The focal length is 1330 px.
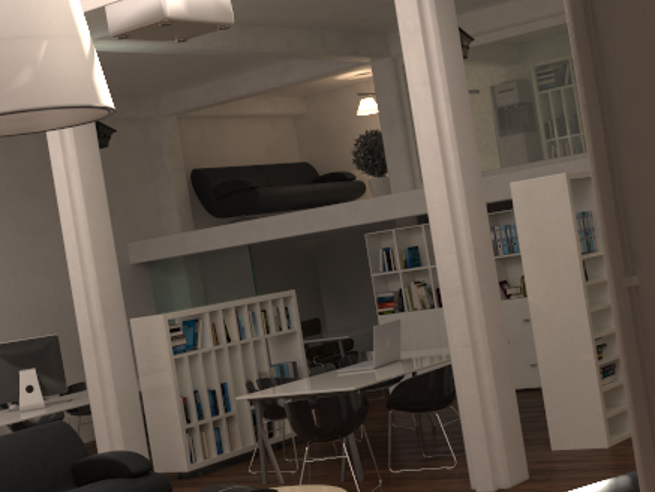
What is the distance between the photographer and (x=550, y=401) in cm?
1309

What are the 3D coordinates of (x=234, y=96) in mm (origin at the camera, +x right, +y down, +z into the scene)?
(-1479, -2388, 21458)

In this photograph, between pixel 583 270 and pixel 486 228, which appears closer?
pixel 486 228

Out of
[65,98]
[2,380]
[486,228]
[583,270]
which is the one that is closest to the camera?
[65,98]

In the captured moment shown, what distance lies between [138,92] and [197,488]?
887 cm

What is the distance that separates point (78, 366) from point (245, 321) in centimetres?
550

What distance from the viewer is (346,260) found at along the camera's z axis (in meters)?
25.3

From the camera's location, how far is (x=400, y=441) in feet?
50.5

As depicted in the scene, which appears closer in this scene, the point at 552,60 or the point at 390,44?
the point at 552,60

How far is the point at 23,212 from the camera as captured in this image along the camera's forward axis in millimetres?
20377

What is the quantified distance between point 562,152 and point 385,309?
3.49 metres

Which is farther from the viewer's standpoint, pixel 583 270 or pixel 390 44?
pixel 390 44

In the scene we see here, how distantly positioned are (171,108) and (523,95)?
21.5 feet

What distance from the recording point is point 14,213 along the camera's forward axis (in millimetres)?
20242

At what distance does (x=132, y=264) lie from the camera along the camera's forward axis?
22.0 m

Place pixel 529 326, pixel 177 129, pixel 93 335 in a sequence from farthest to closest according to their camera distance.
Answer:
1. pixel 177 129
2. pixel 529 326
3. pixel 93 335

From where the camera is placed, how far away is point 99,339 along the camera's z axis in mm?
14518

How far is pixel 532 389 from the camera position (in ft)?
59.8

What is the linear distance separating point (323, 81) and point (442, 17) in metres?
12.1

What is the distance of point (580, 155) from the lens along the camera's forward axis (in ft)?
58.8

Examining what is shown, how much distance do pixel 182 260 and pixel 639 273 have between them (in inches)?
720

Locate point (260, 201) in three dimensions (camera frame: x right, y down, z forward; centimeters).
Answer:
(-111, -73, 2216)

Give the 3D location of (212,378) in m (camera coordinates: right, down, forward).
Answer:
(-1.35, 1.56, 15.69)
